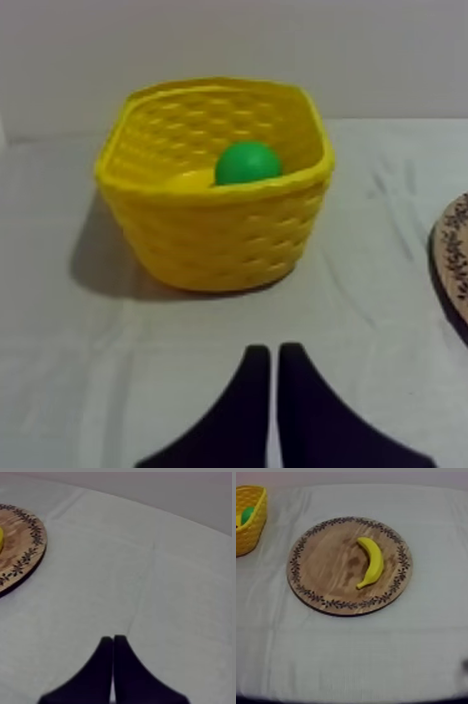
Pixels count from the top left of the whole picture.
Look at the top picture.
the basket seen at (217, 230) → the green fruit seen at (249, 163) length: 13.8 cm
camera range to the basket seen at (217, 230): 35.7 cm
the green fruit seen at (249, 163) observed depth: 47.5 cm
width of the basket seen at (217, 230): 18.1 cm
